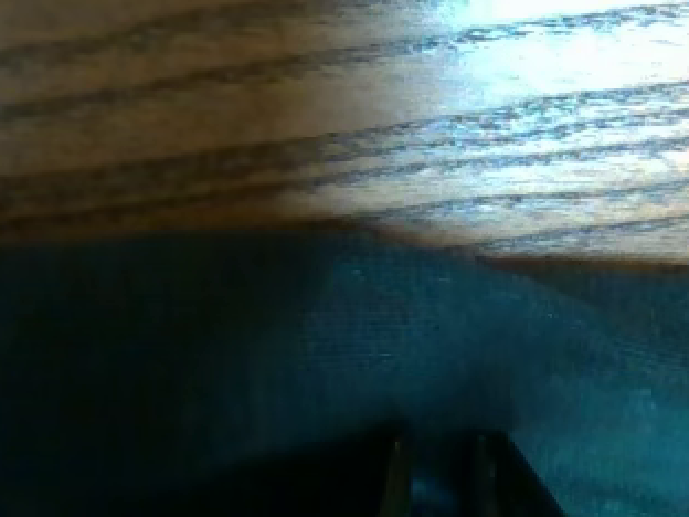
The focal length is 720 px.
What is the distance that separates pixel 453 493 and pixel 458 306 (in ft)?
0.09

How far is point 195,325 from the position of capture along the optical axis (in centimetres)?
9.1

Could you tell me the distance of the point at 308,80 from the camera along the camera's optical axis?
8.2cm

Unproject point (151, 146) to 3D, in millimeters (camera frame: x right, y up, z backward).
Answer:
(-22, 13, -85)

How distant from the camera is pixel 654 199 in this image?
90 mm

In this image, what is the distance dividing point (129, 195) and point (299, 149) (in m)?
0.02

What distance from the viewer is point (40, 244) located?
8.9 centimetres

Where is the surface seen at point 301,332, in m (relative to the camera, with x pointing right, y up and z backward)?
(-0.005, -0.009, -0.091)

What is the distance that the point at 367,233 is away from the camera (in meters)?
0.09

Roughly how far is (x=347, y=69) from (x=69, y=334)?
1.79 inches

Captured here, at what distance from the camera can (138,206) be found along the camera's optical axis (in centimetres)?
8.7

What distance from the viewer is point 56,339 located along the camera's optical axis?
91 millimetres

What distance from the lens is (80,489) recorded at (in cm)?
9.6

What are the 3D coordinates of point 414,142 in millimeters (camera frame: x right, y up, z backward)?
(9, 14, -86)

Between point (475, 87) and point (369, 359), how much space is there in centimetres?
3.6

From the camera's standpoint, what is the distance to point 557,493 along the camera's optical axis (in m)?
0.10

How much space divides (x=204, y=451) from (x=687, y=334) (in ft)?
0.22
